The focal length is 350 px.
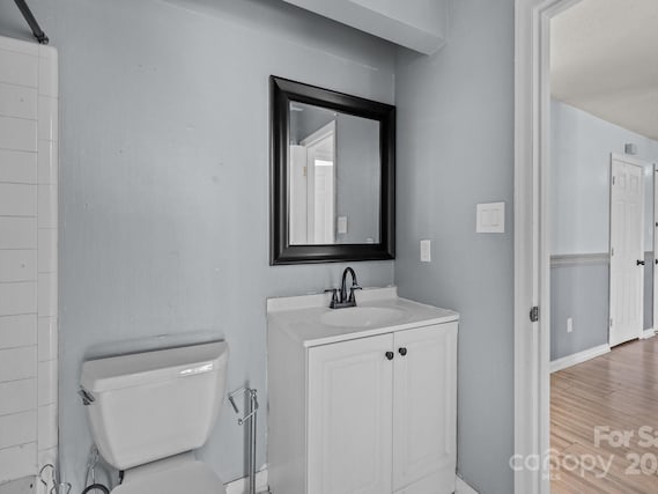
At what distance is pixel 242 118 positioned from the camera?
5.45 feet

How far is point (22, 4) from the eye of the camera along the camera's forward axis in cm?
106

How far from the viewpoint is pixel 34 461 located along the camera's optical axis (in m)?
1.26

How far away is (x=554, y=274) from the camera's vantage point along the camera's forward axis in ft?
9.88

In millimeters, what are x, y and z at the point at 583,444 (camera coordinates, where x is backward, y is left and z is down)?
(-1963, -1478, 1148)

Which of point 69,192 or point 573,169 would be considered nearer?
point 69,192

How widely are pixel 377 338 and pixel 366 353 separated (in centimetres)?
7

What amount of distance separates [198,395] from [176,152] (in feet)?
3.25

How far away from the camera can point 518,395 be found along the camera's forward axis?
53.2 inches

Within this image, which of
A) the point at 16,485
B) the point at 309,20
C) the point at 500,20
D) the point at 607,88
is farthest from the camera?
the point at 607,88

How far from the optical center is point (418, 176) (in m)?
1.89

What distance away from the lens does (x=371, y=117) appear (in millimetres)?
1997

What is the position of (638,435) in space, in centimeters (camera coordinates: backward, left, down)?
(-204, -188, 114)

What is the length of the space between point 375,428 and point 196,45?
1.79 m

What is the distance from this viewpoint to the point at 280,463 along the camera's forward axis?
151cm

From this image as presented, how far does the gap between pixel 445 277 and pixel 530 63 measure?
0.97 meters

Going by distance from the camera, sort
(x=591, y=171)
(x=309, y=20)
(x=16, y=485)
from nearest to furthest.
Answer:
(x=16, y=485), (x=309, y=20), (x=591, y=171)

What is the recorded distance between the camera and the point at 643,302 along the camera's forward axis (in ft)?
12.7

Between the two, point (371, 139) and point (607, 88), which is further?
point (607, 88)

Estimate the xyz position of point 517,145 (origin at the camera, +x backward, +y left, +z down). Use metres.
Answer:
(-1.35, -0.75, -0.40)

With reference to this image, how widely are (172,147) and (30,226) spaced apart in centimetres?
57

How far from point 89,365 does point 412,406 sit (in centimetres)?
126

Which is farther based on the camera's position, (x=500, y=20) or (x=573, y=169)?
(x=573, y=169)
